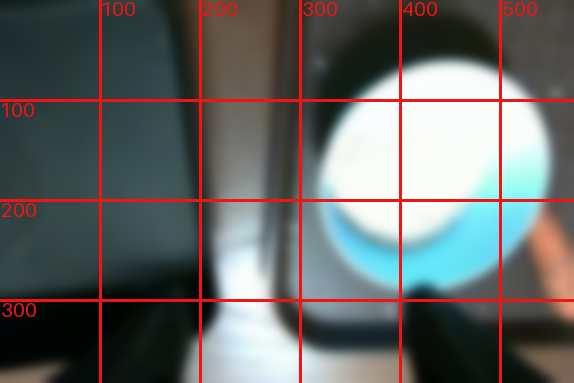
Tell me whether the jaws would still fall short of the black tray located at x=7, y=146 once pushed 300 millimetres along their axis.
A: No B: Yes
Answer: A
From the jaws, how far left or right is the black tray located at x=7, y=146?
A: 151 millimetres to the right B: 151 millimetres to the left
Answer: B
